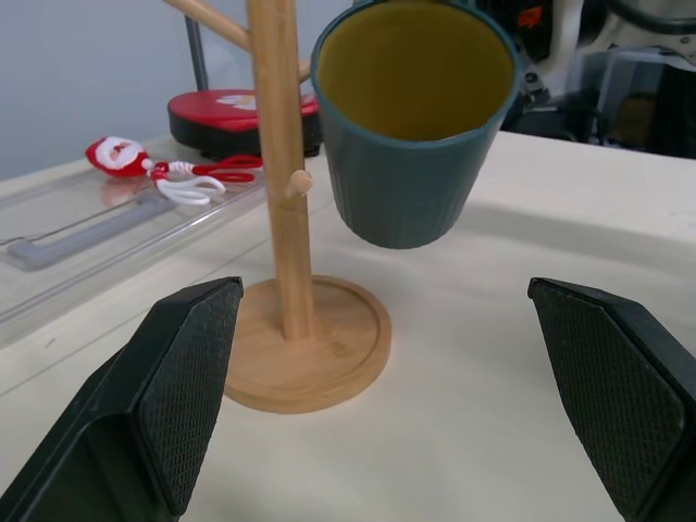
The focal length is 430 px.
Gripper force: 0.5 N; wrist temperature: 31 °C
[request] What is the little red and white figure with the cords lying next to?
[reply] It is lying next to the round red and black case.
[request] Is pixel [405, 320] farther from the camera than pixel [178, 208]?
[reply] No.
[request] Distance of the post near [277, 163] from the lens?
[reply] I'd say 0.221 meters.
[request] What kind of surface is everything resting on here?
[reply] It is a smooth, white tabletop.
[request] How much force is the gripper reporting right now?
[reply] 0.5 N
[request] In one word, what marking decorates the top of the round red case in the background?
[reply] Flower
